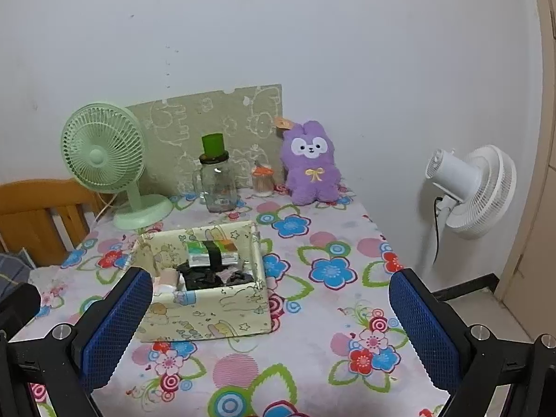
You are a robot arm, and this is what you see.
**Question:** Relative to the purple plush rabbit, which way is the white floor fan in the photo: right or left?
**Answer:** right

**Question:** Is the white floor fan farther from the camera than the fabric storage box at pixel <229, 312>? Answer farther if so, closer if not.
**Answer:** farther

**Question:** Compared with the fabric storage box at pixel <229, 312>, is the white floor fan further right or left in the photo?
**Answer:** right

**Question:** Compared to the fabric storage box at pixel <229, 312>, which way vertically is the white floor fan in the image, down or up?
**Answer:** up

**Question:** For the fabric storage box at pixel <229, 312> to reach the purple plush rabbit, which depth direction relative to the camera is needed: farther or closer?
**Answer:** farther

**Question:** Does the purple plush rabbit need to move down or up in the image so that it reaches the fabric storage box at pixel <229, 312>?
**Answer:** down

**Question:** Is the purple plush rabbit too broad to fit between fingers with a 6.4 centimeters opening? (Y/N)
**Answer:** Y

